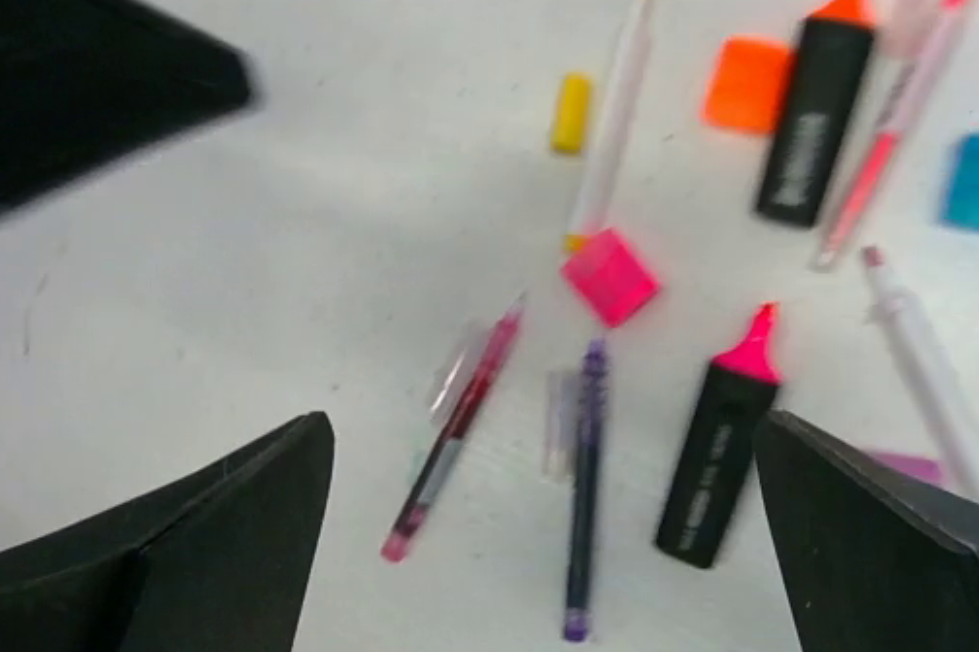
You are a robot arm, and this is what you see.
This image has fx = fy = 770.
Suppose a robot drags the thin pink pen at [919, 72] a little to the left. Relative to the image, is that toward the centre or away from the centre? toward the centre
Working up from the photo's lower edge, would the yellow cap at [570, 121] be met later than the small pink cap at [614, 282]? yes
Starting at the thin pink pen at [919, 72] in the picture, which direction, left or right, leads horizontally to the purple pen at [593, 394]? left
